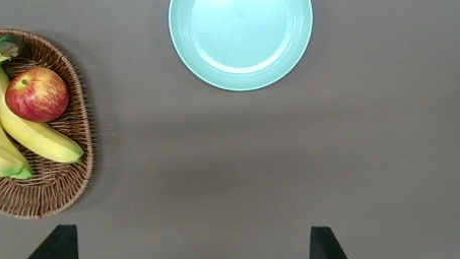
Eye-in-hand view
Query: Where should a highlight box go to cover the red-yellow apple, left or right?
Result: left
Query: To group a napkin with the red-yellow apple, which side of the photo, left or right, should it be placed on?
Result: left
